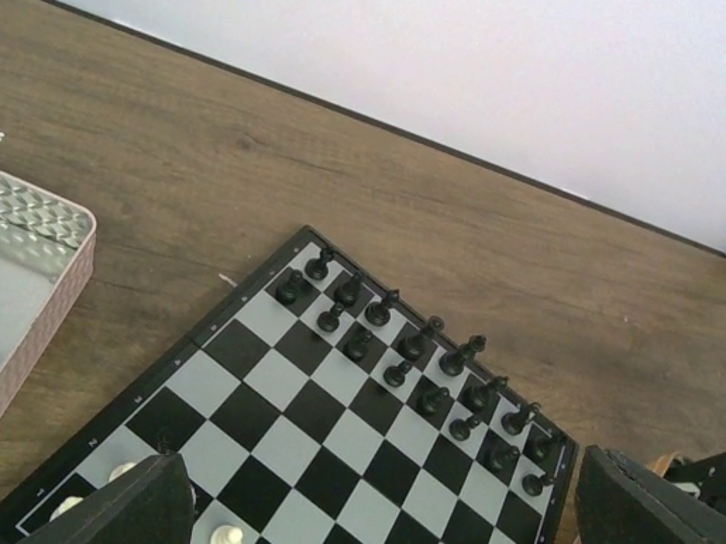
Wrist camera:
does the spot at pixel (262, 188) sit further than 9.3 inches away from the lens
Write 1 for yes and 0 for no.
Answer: 1
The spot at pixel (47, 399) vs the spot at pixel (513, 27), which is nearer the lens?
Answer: The spot at pixel (47, 399), it seems.
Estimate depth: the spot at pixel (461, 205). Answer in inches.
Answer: 22.5 inches from the camera.
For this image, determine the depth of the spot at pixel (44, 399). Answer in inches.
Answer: That's 12.0 inches.
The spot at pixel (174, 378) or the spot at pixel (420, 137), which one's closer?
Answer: The spot at pixel (174, 378) is in front.
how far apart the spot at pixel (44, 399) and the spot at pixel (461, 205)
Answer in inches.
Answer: roughly 16.1 inches
